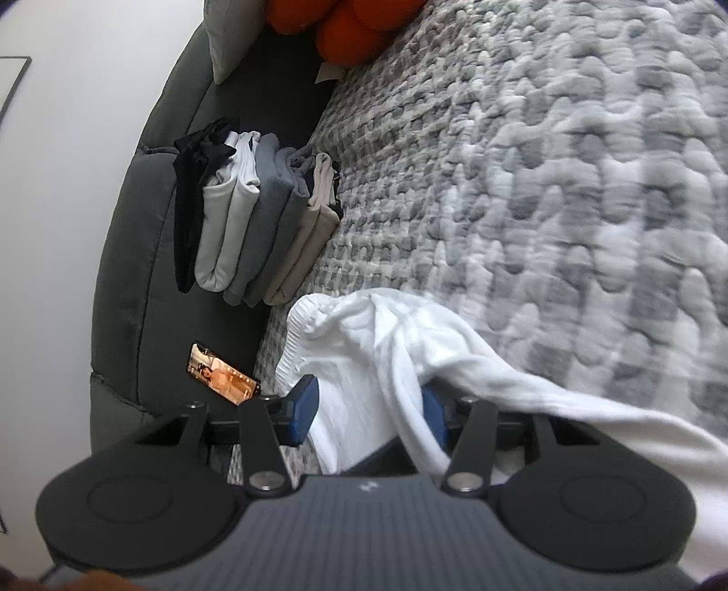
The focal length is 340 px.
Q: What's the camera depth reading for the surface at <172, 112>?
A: about 61.3 centimeters
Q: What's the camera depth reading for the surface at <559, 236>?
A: about 11.8 centimeters
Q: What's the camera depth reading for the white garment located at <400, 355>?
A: about 13.9 centimeters
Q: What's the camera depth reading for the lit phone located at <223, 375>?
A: about 58.3 centimeters
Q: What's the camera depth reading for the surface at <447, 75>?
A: about 24.2 centimeters
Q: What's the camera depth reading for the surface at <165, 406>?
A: about 65.6 centimeters
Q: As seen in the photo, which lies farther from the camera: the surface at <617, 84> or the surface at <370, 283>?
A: the surface at <370, 283>
